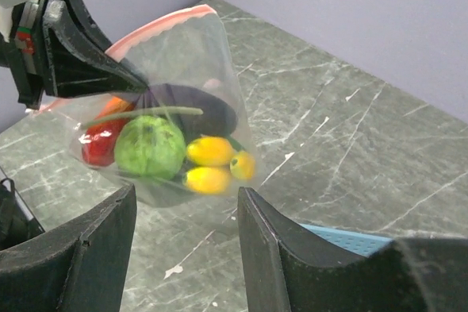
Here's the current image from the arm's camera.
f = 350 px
Shove the dark eggplant at 216,115 away from the orange carrot at 113,106: does it go right or left in this picture?
Answer: right
A horizontal scan of the image sees the dark eggplant at 216,115 before the orange carrot at 113,106. At which edge, right or left, does the scan finish?
Answer: left
